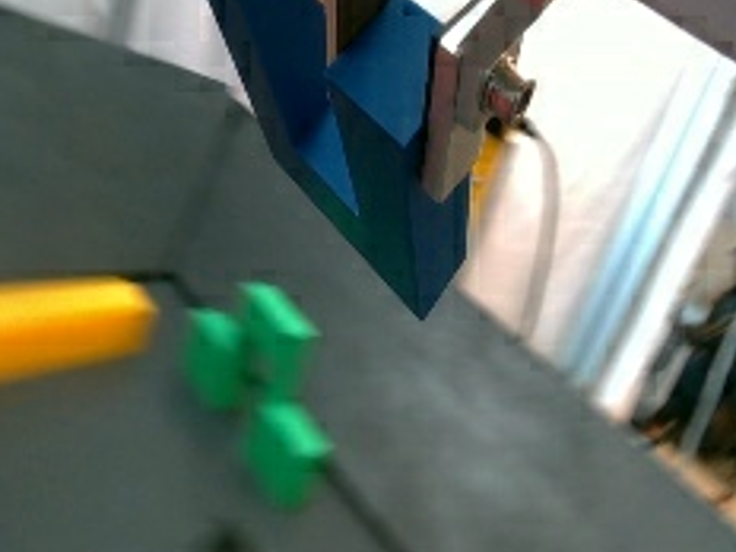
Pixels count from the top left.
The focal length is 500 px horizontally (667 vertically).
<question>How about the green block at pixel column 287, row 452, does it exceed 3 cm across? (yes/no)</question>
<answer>Yes</answer>
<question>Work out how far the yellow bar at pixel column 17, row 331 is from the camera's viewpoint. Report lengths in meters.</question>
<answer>0.369 m</answer>
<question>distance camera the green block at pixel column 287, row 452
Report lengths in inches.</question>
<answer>16.2 in</answer>
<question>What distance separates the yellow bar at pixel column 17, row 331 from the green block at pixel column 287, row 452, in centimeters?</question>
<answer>21.7 cm</answer>
